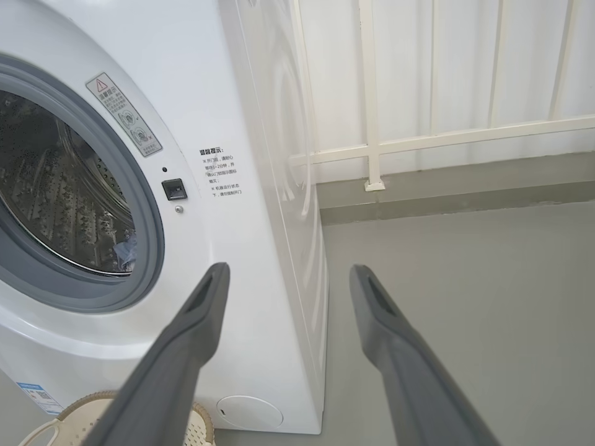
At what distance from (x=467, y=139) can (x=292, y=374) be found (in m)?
0.847

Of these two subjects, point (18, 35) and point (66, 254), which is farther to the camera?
point (66, 254)

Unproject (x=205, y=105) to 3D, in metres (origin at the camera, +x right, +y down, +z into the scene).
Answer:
(-0.071, -0.091, 0.230)

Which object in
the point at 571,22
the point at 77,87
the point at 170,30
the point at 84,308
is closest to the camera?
the point at 170,30

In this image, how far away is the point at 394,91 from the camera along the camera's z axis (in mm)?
868

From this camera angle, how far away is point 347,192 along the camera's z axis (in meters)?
1.018

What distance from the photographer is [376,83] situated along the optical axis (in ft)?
2.809

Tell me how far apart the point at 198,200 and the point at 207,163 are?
4.9 centimetres

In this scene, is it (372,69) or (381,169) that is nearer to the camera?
(372,69)

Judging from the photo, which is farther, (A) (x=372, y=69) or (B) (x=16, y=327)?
(A) (x=372, y=69)

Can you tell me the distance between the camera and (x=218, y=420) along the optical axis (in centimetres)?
47.0

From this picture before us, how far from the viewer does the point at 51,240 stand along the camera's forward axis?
1.554 ft

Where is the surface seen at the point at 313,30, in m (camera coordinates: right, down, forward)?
(0.043, -0.509, 0.793)

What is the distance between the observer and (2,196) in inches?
16.57

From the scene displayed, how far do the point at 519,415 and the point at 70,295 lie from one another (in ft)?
2.178

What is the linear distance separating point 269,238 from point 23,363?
20.09 inches

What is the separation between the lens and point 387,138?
938mm

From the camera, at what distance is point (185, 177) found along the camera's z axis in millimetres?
280

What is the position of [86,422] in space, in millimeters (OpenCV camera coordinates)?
(-328, 312, 442)

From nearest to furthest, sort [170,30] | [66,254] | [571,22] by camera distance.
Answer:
[170,30] → [66,254] → [571,22]

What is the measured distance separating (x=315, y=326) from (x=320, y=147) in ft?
2.029

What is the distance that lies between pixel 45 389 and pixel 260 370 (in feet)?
1.399

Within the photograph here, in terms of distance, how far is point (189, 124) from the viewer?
23.8cm
